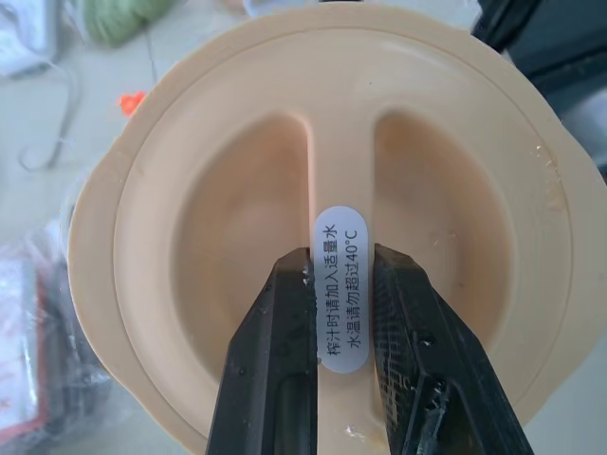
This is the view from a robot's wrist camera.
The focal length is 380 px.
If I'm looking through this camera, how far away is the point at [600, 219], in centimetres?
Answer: Somewhere near 9.5 centimetres.
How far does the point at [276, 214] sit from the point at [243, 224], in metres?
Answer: About 0.010 metres, straight-line.
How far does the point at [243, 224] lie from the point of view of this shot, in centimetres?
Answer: Close to 11.2 centimetres.
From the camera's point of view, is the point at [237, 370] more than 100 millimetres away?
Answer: no
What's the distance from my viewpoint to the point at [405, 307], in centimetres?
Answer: The point at [405, 307] sits about 7.1 centimetres away.
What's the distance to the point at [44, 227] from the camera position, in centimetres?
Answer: It's roughly 40.2 centimetres from the lens.
